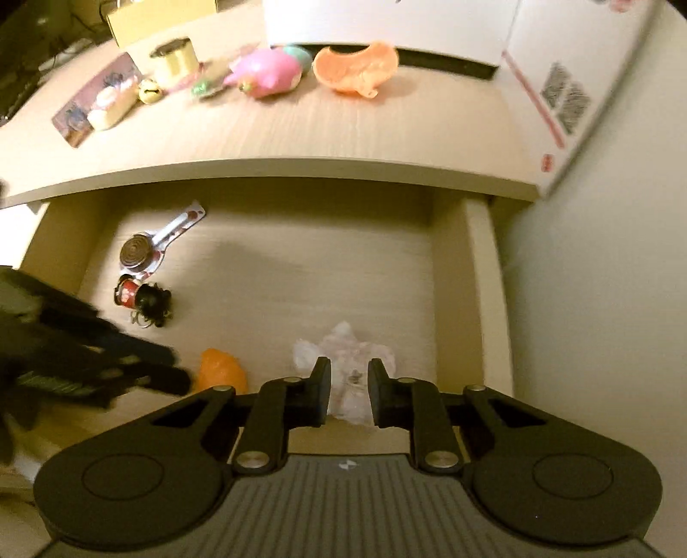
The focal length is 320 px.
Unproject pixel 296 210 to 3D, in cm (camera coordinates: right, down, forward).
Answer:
(-5.3, -7.9, 32.3)

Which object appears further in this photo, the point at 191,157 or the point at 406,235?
the point at 406,235

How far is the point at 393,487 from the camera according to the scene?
4.9 cm

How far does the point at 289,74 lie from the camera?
213 mm

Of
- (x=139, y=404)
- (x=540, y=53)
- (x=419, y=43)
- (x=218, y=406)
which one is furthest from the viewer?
(x=139, y=404)

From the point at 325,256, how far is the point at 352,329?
0.254ft

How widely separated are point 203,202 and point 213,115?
127mm

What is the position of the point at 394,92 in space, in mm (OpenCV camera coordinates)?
(40, -165, 234)

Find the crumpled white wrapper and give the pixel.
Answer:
(344,352)

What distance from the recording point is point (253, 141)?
20.4 centimetres

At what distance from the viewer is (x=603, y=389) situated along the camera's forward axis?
4.07 inches

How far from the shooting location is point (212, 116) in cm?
22.0

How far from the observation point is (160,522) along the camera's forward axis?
35mm

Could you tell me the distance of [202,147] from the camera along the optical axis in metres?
0.203

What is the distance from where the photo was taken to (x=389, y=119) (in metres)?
0.217

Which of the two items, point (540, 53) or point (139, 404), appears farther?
point (139, 404)

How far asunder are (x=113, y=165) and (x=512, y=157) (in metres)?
0.318

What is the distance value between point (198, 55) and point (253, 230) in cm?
25.3
